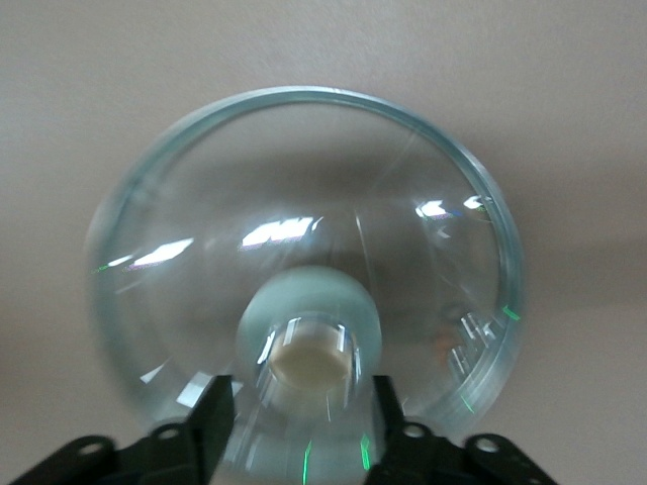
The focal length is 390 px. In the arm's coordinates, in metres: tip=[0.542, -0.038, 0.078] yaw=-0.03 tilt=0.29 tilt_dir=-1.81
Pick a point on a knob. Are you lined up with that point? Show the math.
Knob: pixel (313, 354)
Going straight down, the gripper lands at: (302, 394)
Offset right in the image ~ 0.005 m
Offset up in the image ~ 0.014 m
Image right, in the arm's axes = (cos(yaw), sin(yaw)) = (cos(-0.03), sin(-0.03)) = (1.000, -0.030)
Image up, in the arm's axes = (-sin(yaw), cos(yaw)) = (0.030, 1.000)
Move = offset right * image right + offset up * image up = 0.005 * (1.000, -0.030) + 0.014 * (0.030, 1.000) = (0.005, 0.014) m
Target = tip + move = (0.542, -0.038) + (0.005, 0.014) = (0.547, -0.024) m
Length of the move = sqrt(0.005**2 + 0.014**2) = 0.015 m
Lined up (within 0.02 m)? 0.015 < 0.02, so yes
